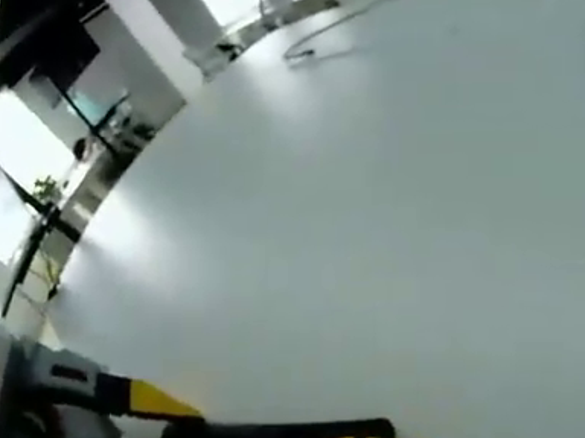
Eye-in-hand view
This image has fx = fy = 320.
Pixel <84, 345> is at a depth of 13 inches.
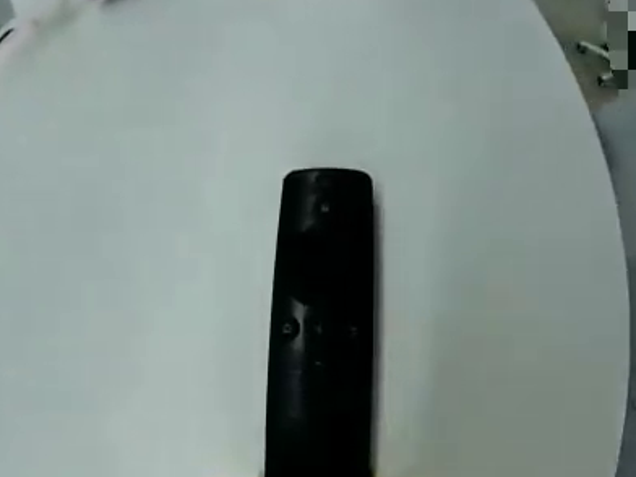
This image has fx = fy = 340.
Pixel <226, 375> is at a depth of 5 inches.
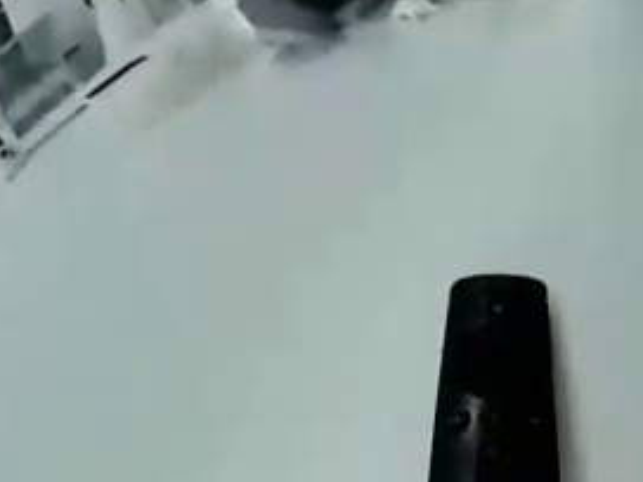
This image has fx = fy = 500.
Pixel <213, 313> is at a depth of 10 inches.
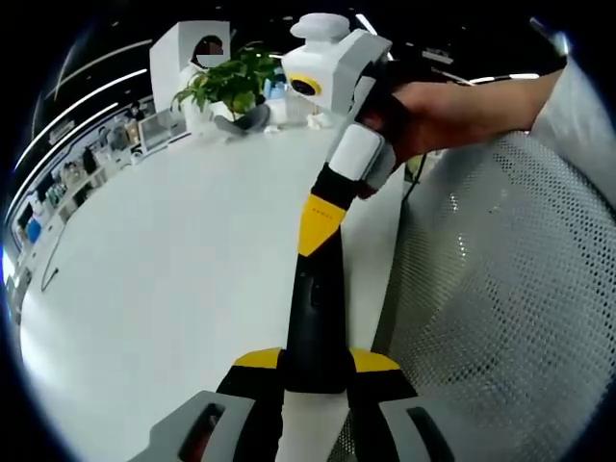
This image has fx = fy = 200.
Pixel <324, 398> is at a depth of 4 inches.
